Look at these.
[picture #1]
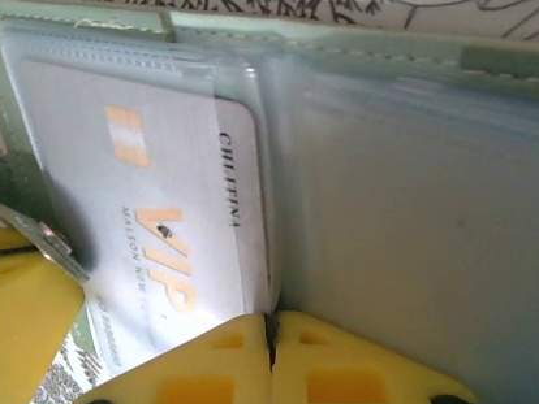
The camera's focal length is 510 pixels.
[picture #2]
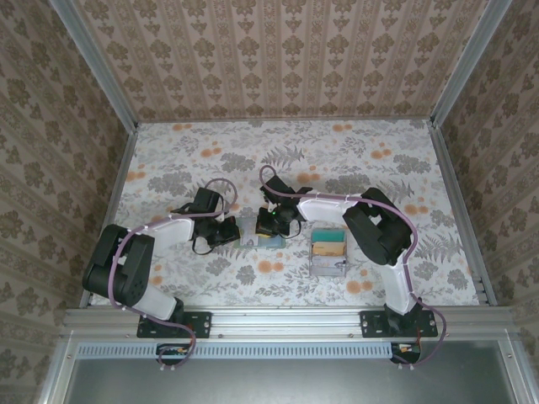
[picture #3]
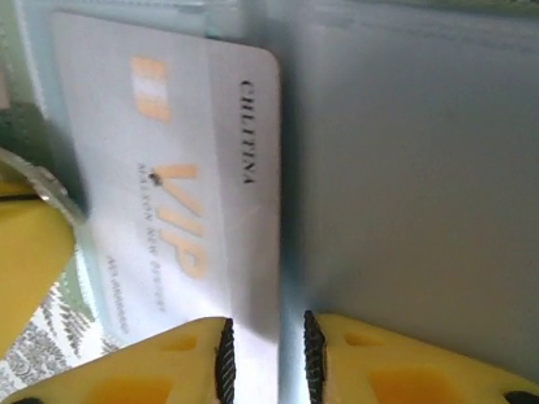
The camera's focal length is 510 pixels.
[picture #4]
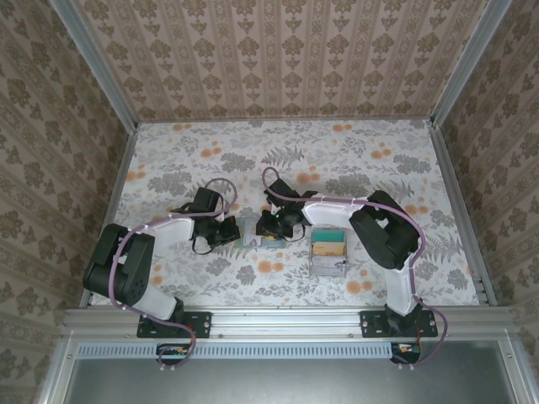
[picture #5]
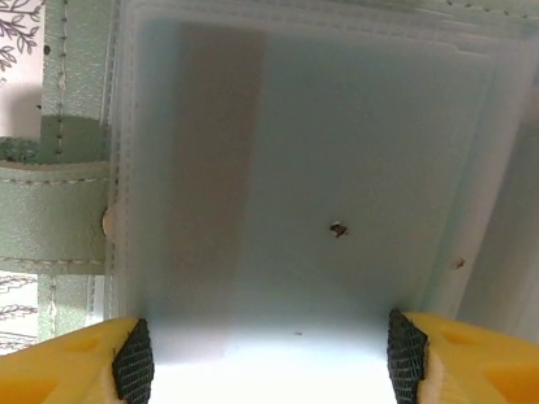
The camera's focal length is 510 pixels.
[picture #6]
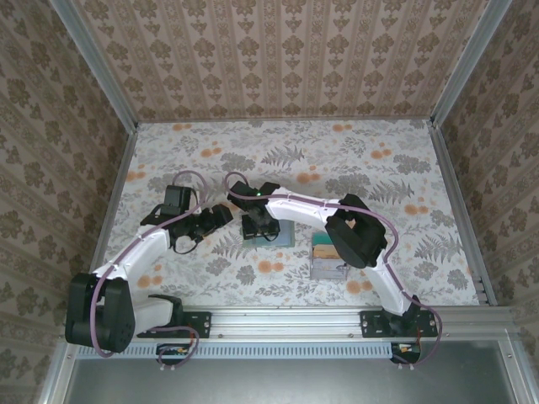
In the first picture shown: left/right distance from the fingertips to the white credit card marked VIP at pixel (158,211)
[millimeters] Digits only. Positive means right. -21
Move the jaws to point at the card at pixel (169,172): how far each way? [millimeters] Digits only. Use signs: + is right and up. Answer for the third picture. [-20, 22]
